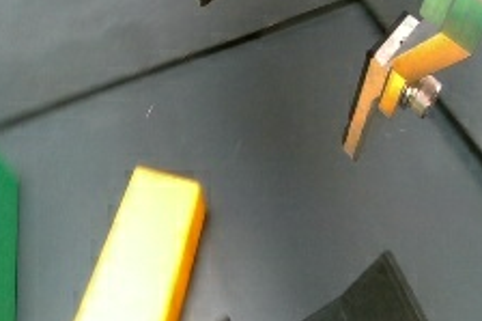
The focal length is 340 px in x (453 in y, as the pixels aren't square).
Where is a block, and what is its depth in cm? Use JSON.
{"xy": [138, 285], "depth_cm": 19.8}
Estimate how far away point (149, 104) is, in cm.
30.9
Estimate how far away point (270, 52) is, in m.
0.34
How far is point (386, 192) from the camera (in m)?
0.26
